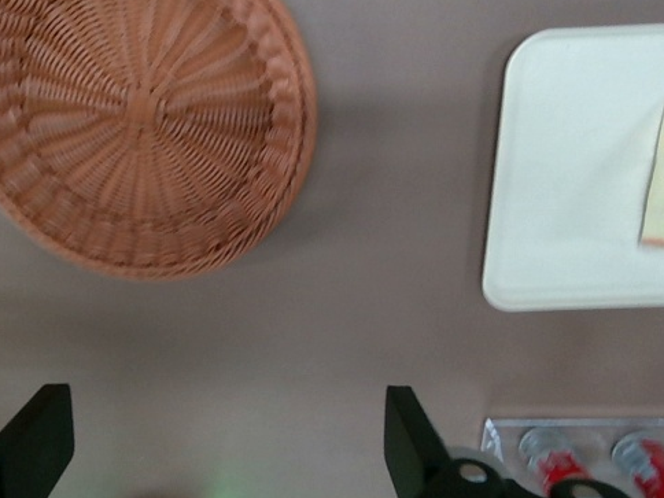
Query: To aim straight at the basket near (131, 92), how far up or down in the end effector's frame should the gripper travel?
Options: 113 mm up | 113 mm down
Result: 113 mm up
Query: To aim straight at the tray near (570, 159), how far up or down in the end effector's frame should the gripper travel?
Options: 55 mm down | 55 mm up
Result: 55 mm up
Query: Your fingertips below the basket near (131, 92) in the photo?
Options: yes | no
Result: yes
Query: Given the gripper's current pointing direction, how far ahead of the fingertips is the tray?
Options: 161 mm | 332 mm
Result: 332 mm
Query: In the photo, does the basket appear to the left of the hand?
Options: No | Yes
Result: Yes
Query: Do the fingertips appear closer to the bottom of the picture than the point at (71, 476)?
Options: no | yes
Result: no
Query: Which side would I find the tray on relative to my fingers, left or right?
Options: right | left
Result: right
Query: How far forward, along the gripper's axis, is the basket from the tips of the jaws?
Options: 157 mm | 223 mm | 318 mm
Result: 318 mm
